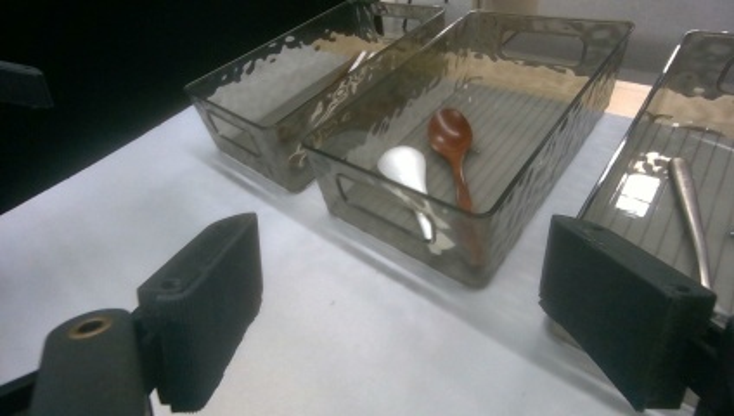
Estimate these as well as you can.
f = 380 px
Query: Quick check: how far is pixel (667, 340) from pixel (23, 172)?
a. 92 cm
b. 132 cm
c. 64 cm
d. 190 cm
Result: c.
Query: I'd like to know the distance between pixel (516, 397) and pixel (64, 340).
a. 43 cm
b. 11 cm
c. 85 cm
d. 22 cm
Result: d.
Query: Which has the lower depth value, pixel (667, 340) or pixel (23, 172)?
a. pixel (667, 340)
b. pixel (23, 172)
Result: a.
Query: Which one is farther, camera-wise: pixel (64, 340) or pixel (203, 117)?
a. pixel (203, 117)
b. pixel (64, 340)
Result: a.
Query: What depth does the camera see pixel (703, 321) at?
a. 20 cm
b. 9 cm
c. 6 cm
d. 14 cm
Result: c.
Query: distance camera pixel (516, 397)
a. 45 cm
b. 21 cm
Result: b.
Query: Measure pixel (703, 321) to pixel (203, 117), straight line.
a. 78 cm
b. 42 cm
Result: b.
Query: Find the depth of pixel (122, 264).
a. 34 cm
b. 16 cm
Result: a.
